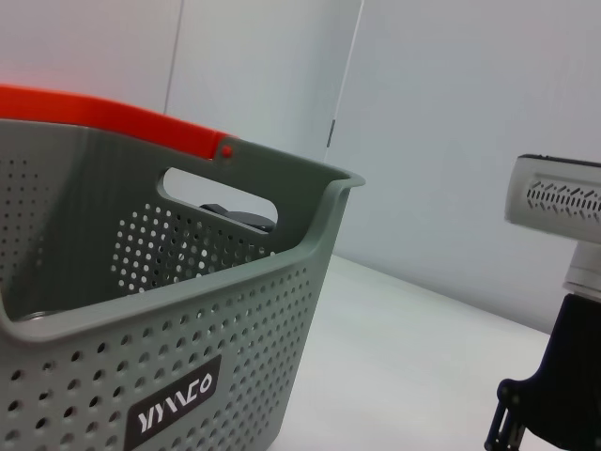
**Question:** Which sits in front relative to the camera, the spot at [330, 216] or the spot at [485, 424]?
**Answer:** spot at [330, 216]

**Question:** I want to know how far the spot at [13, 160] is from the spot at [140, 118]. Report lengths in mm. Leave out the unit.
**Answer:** 98

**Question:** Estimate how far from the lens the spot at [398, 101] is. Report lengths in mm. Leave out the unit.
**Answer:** 842

